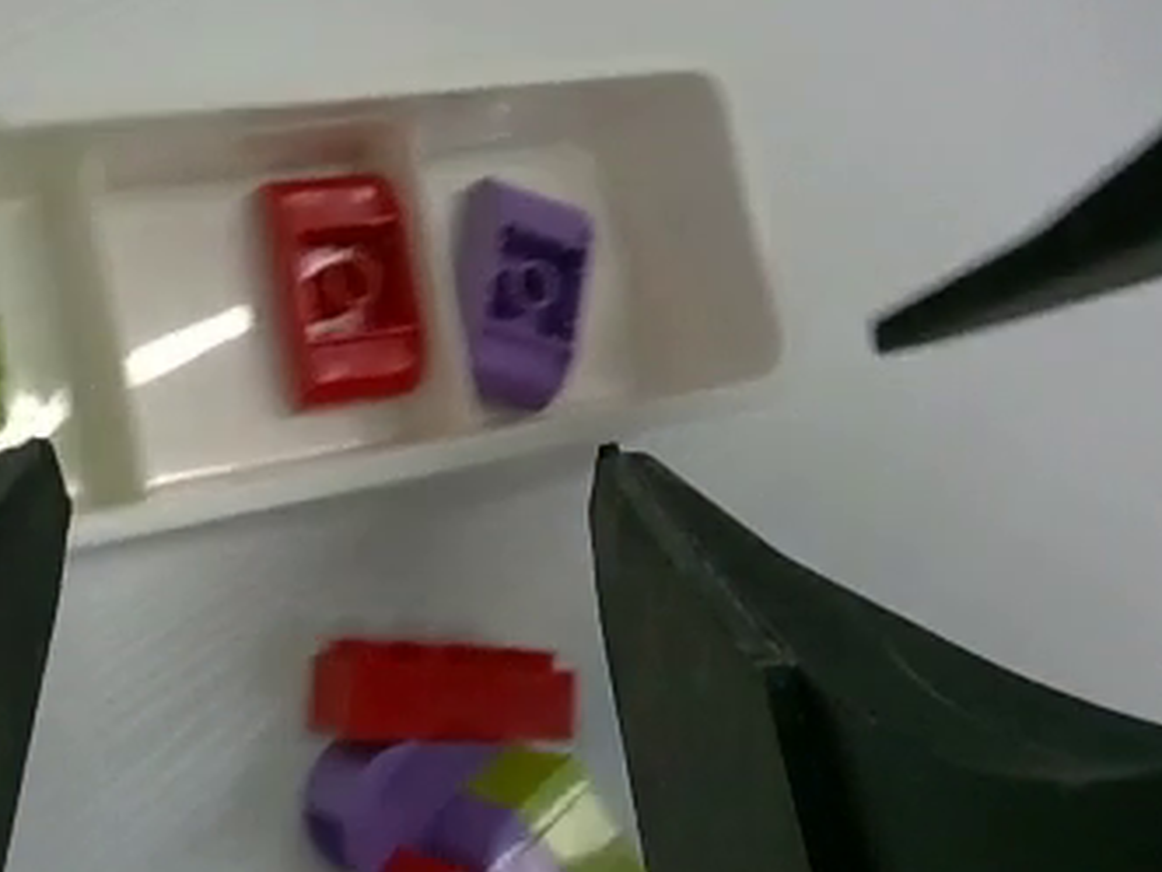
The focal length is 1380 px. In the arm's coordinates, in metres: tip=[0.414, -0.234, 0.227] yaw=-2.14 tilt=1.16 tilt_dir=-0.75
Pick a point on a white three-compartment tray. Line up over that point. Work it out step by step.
White three-compartment tray: at (103, 236)
Where the gripper would land: (37, 587)
Error right in the image: about 0.011 m
Error up in the image: about 0.090 m
Image right, in the arm's axes = (cos(yaw), sin(yaw)) = (cos(-2.14), sin(-2.14)) = (-0.539, -0.842)
Image up, in the arm's axes = (-sin(yaw), cos(yaw)) = (0.842, -0.539)
Move = error right * image right + error up * image up = 0.011 * (-0.539, -0.842) + 0.090 * (0.842, -0.539) = (0.070, -0.058) m
Target = tip + move = (0.414, -0.234) + (0.070, -0.058) = (0.484, -0.292) m
Distance to move = sqrt(0.070^2 + (-0.058)^2) = 0.091 m
Lined up to begin with (within 0.02 m)? 0.091 >= 0.02, so no
